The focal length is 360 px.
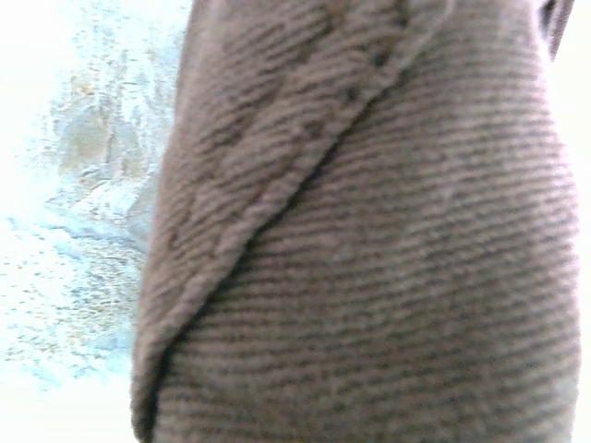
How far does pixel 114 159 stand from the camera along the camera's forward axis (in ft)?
0.287

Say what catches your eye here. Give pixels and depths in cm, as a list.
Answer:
- pants [369,258]: 5.8 cm

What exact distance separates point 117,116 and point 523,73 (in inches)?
3.39

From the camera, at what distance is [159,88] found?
3.58 inches

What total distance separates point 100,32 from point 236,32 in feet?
0.119

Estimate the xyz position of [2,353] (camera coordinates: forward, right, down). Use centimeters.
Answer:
(8.0, -6.7, 2.9)

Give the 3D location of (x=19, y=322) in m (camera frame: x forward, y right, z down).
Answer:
(0.081, -0.063, 0.023)

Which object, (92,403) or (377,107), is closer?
(377,107)

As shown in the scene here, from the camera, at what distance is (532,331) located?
5.5 centimetres

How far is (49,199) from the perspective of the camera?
8.0 cm

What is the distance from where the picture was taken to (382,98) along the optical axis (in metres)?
0.061

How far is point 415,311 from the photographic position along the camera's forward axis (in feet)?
0.185

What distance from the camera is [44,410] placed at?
0.293 ft

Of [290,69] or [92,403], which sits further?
[92,403]

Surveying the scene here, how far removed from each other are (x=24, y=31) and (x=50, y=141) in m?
0.021

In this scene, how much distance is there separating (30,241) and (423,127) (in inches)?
3.33

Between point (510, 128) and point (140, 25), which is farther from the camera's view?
point (140, 25)

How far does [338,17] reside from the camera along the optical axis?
6.1 centimetres
